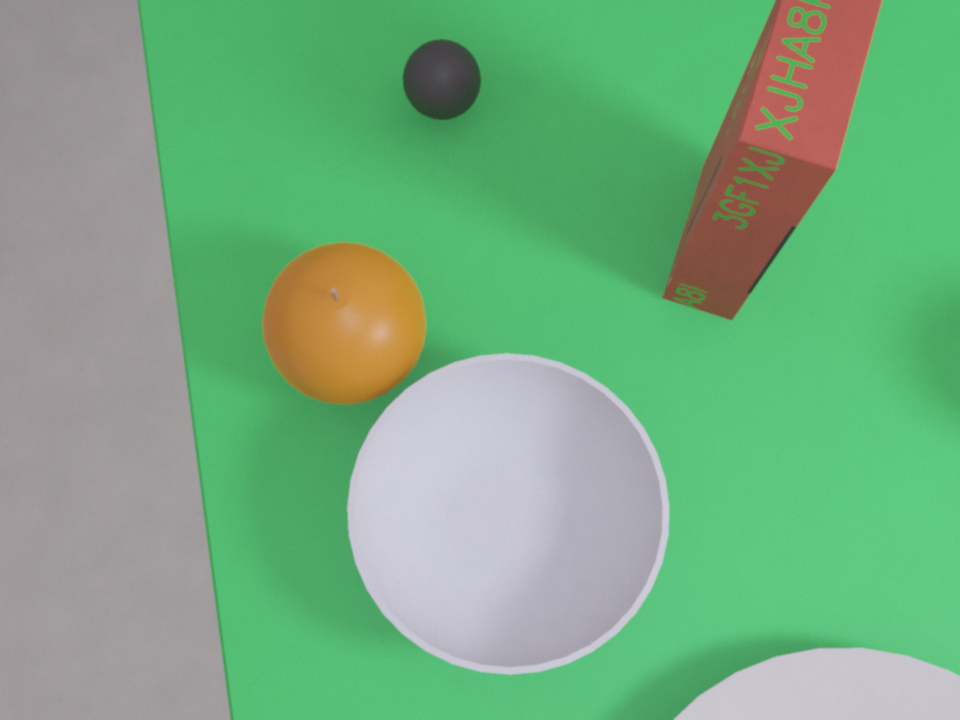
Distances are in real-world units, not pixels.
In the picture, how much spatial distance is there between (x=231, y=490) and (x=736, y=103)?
1.013 feet

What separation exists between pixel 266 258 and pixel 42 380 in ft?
2.794

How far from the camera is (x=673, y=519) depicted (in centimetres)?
56.8

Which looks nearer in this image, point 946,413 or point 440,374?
point 440,374

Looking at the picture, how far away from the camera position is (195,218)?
61.3 centimetres

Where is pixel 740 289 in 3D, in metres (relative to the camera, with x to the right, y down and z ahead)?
(0.129, -0.035, 0.557)

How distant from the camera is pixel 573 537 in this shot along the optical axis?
0.560 m

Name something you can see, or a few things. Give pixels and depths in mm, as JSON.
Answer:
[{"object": "ball", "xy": [441, 79], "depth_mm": 593}]

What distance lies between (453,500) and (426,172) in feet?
0.603

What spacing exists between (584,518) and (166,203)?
0.283 m

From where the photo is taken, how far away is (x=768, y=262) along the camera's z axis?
51.9cm

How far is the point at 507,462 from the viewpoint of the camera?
57.1 cm

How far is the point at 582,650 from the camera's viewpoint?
19.82 inches

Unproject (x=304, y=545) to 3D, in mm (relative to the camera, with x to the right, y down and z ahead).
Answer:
(-88, 93, 562)

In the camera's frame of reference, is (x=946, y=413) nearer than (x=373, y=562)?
No

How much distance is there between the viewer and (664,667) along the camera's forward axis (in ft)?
1.794

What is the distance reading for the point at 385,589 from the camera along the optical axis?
52.3cm

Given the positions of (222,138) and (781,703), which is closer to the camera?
(781,703)
